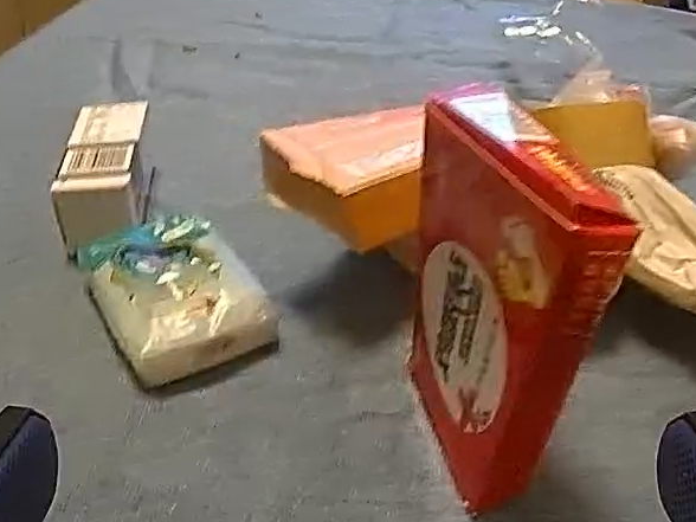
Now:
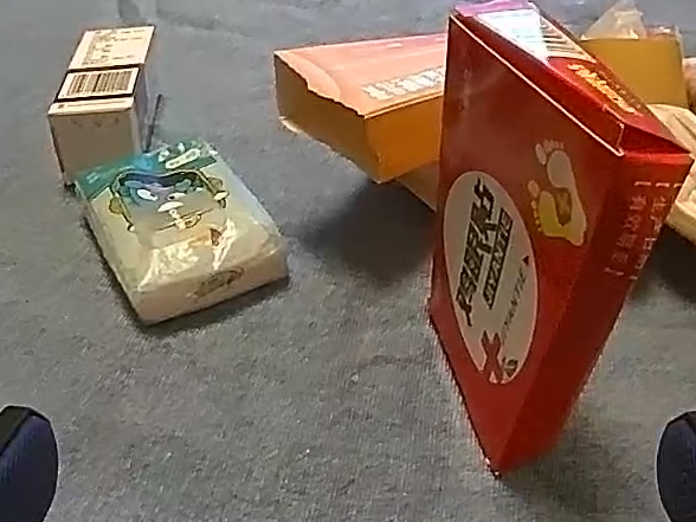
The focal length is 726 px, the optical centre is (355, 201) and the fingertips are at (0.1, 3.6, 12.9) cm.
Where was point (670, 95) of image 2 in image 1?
[635, 155]
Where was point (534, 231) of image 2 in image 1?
[502, 295]
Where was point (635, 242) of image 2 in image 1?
[590, 304]
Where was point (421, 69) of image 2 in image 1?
[398, 143]
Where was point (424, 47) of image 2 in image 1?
[401, 121]
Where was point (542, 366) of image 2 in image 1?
[511, 418]
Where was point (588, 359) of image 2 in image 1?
[552, 412]
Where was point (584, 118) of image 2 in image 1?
[542, 196]
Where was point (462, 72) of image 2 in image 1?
[436, 151]
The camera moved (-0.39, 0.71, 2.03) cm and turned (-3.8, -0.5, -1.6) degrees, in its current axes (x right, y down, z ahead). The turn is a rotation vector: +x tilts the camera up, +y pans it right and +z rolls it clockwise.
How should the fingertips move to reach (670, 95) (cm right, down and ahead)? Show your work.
Same point in image 1: (635, 155)
Lens distortion: too large to triangulate
Estimated depth ≈ 28.5 cm
Right of the camera ≈ 13.4 cm
Down from the camera ≈ -4.5 cm
From the fingertips = (right, down, depth) − fingertips = (13.4, -4.5, 28.5) − (0.1, 3.6, 12.9) = (13.3, -8.1, 15.6) cm
Would the fingertips close on that exact spot? no
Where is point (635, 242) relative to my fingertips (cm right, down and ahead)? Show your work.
Same point in image 1: (590, 304)
Lens distortion: too large to triangulate
Estimated depth ≈ 13.5 cm
Right of the camera ≈ 5.5 cm
Down from the camera ≈ 0.8 cm
From the fingertips = (right, down, depth) − fingertips = (5.5, 0.8, 13.5) − (0.1, 3.6, 12.9) = (5.4, -2.8, 0.6) cm
Would the fingertips close on that exact spot? no
